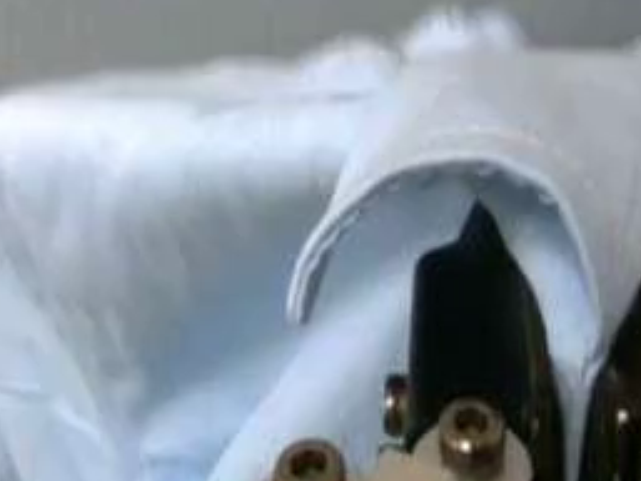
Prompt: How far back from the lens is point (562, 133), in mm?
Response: Roughly 120 millimetres.

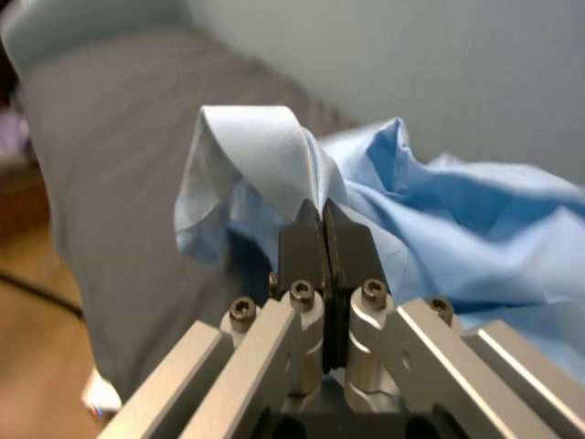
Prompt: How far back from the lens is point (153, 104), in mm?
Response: Roughly 679 millimetres.

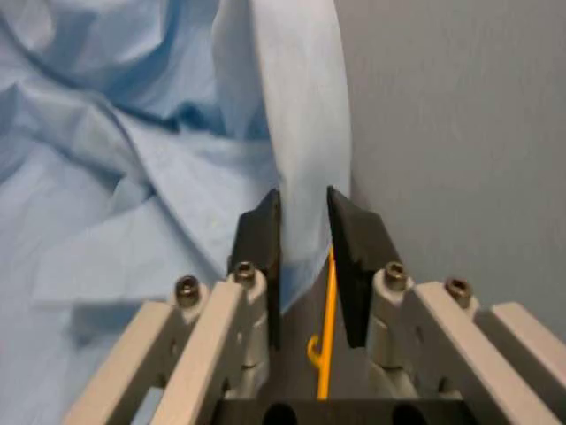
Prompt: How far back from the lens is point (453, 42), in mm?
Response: Roughly 400 millimetres.

